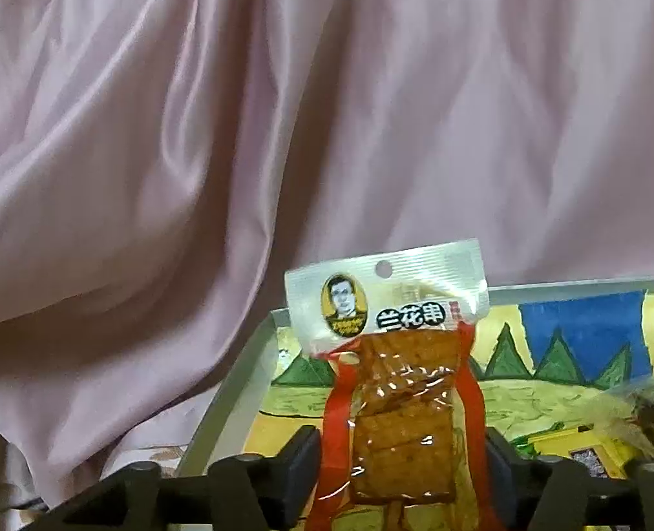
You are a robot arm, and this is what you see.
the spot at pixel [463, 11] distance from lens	0.34 meters
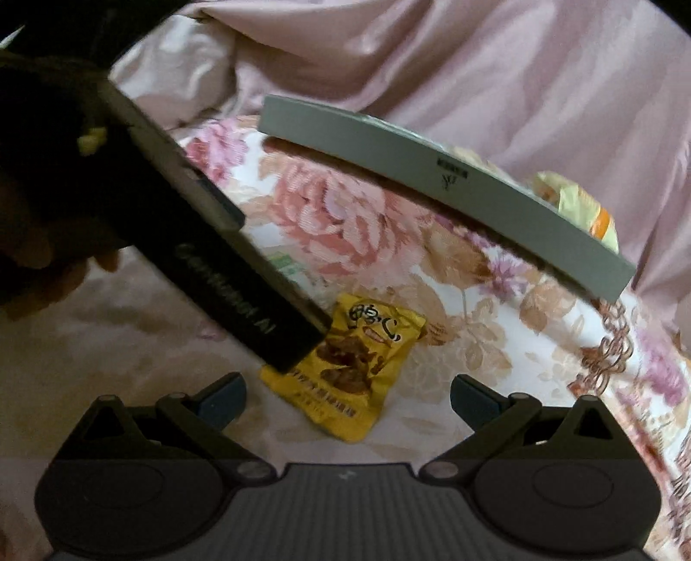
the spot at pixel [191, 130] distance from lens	0.36 meters
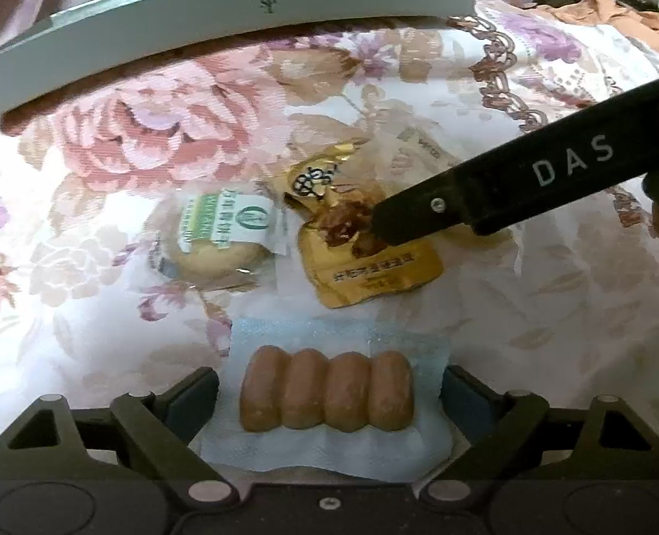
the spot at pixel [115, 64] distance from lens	0.19 meters
